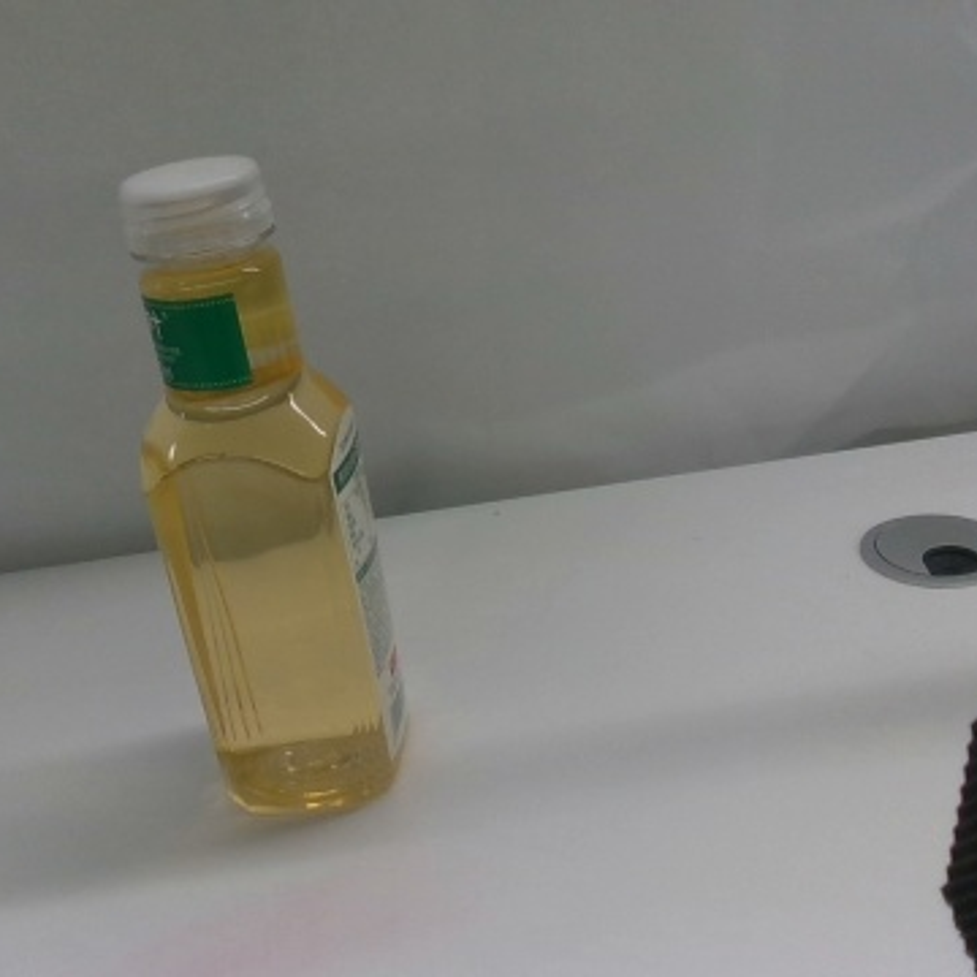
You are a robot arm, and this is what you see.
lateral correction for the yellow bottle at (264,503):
4.6 cm to the left
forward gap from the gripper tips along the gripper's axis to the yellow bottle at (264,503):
21.5 cm
